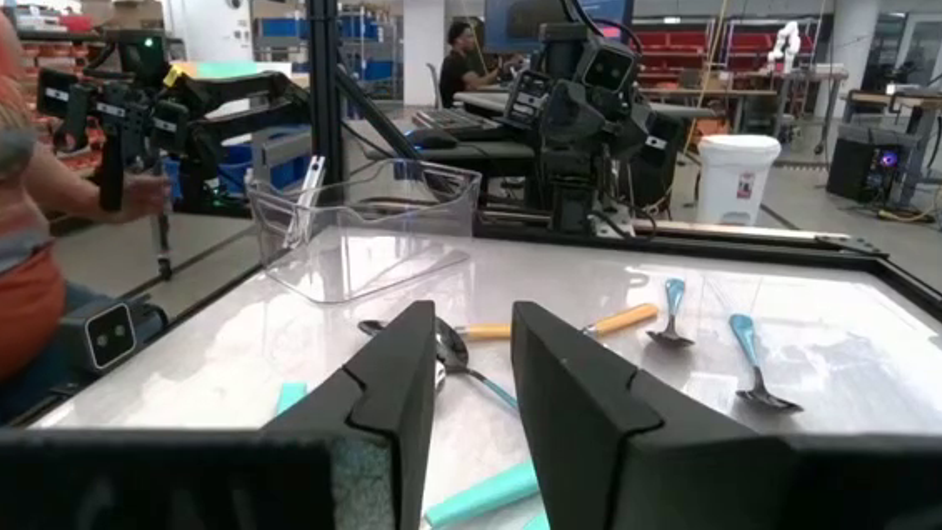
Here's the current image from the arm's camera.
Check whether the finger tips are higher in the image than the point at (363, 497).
Yes.
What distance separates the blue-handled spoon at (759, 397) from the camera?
Depth: 38.4 cm.
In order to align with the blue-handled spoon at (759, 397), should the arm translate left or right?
It's right for the blue-handled spoon at (759, 397).
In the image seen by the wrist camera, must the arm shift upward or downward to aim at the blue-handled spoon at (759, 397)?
Direction: down.
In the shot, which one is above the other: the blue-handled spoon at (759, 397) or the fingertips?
The fingertips appear above the blue-handled spoon at (759, 397) in the shot.
